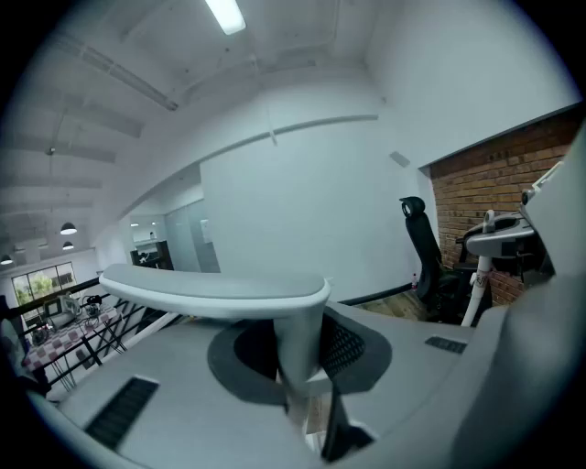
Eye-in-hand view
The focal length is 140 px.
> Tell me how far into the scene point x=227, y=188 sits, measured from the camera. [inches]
58.0
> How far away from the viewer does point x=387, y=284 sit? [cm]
141.7
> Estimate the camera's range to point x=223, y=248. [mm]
1575
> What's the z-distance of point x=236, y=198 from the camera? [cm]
147.7
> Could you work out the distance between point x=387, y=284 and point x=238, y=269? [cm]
181.5
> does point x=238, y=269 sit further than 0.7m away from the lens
Yes
